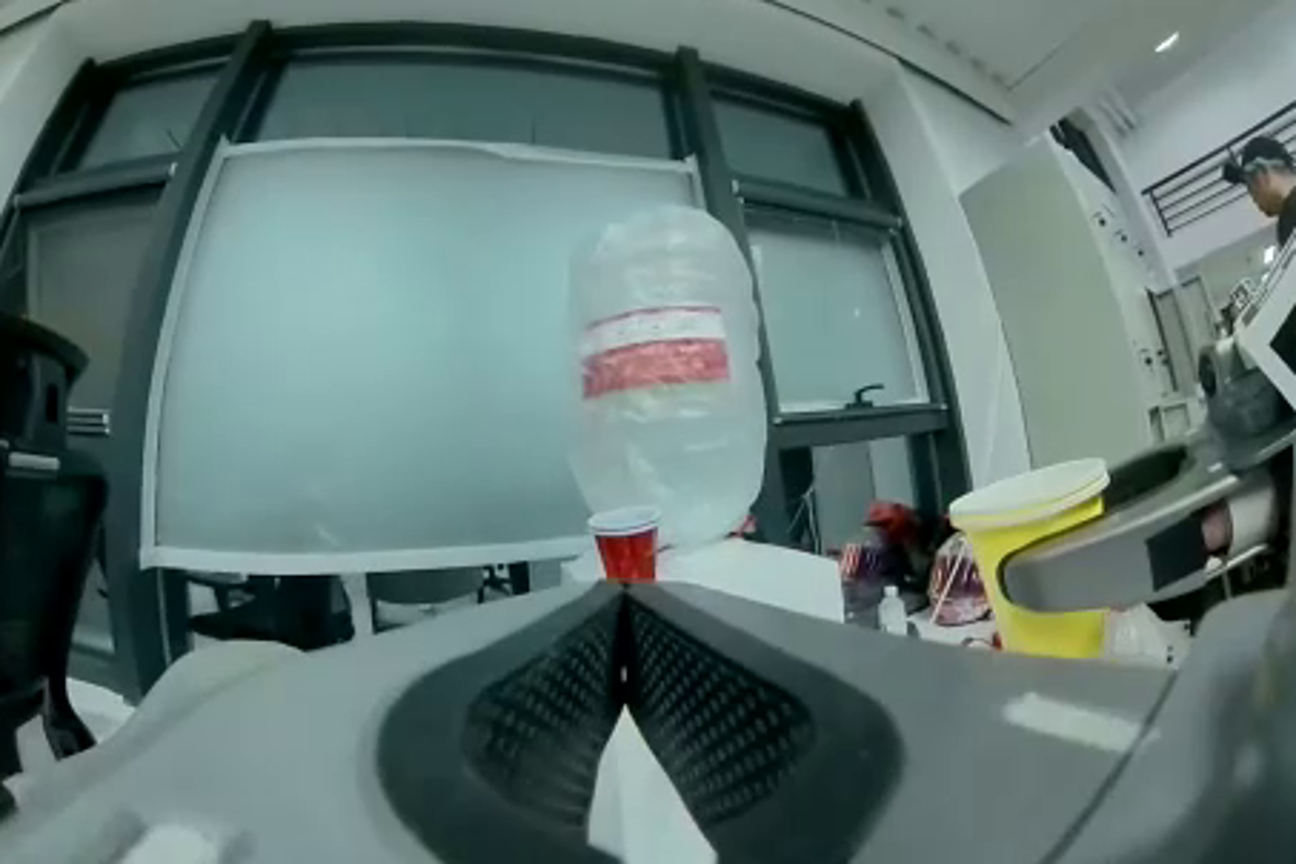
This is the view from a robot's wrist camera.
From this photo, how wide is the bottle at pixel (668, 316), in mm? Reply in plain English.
For the bottle at pixel (668, 316), the width is 235mm.
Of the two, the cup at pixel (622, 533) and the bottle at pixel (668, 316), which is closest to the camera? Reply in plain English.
The nearer to the camera, of the cup at pixel (622, 533) and the bottle at pixel (668, 316), is the cup.
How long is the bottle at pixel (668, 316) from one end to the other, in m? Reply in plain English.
From one end to the other, the bottle at pixel (668, 316) is roughly 0.425m.
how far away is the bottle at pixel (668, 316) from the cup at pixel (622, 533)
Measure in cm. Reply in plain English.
Between the cup at pixel (622, 533) and the bottle at pixel (668, 316), the distance is 26.3cm.
